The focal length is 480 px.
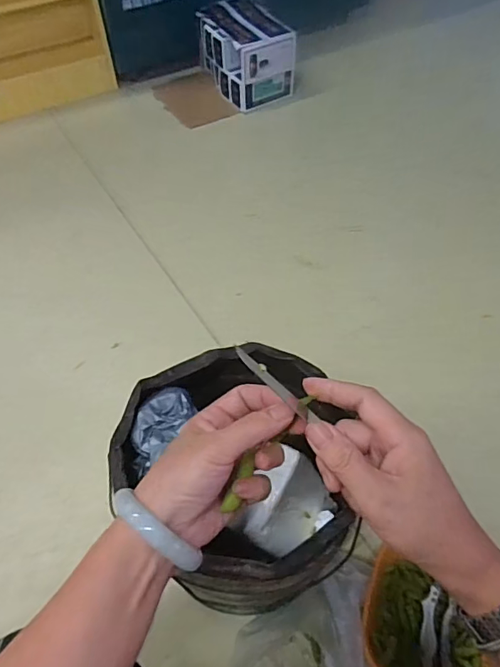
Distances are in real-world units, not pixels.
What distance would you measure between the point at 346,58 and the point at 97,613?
1.921 m

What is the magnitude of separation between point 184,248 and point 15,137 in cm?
71.2

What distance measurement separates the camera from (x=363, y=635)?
61.2 cm

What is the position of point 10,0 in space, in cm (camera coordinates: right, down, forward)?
(-68.1, -94.7, 139.5)

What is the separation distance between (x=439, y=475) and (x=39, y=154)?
4.688ft

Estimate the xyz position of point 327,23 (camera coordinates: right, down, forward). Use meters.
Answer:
(0.274, -1.099, 1.737)

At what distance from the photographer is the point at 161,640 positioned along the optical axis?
721 mm

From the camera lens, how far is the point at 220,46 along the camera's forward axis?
146.9 cm

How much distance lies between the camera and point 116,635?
0.279 metres

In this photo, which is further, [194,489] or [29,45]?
[29,45]

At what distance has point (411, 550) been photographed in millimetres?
280

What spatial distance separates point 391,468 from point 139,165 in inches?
50.22

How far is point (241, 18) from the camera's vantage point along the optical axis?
146.3 centimetres

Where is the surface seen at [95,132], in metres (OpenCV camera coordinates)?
(-0.458, -0.596, 1.441)

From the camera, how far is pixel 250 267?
1.102m

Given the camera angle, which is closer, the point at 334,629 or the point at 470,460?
the point at 334,629

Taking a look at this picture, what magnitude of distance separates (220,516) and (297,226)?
94.5 centimetres

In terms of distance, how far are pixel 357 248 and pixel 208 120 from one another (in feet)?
2.288

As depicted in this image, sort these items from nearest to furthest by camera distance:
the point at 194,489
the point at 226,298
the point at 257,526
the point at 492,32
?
1. the point at 194,489
2. the point at 257,526
3. the point at 226,298
4. the point at 492,32

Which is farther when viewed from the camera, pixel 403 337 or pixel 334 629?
pixel 403 337

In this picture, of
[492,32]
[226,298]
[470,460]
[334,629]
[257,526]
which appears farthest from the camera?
[492,32]

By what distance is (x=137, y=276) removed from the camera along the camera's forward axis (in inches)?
44.66

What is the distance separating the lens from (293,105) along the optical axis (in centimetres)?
157.3
